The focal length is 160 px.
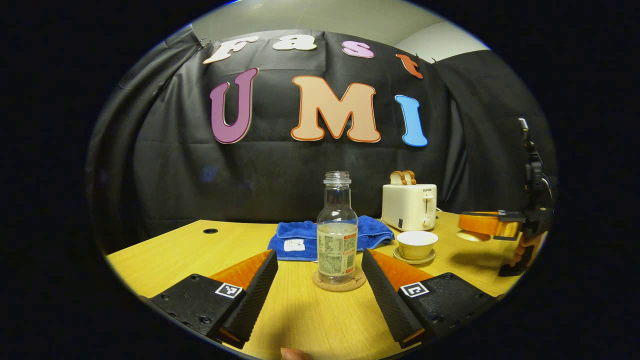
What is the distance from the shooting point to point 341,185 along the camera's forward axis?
217 mm

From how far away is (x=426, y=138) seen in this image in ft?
2.00

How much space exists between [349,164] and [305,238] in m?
0.33

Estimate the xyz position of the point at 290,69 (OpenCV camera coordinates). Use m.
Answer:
(-0.119, -0.530, 0.497)

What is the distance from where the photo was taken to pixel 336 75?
52.3 centimetres

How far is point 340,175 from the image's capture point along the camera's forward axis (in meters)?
0.22

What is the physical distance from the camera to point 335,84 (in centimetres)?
52.3

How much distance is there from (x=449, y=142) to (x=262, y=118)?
0.92 m

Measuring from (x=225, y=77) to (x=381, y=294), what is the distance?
0.85 m

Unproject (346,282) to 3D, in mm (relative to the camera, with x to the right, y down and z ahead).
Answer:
(44, 188, 214)

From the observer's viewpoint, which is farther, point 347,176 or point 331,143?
point 331,143

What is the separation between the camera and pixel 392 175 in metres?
0.52

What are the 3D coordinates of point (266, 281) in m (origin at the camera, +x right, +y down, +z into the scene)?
(-0.043, 0.091, 0.101)

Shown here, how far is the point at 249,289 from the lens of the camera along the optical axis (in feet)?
0.24

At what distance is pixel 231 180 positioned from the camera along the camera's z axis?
1.732 ft

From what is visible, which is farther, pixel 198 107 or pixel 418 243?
pixel 198 107

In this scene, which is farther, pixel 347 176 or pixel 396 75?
pixel 396 75

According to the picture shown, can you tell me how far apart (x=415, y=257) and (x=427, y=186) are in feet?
0.82

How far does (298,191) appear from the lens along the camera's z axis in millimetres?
561

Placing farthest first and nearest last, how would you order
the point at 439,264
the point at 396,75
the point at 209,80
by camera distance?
the point at 396,75
the point at 209,80
the point at 439,264

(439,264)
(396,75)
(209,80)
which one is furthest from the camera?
(396,75)

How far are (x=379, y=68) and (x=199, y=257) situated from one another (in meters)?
1.07

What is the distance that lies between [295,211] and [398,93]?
761mm
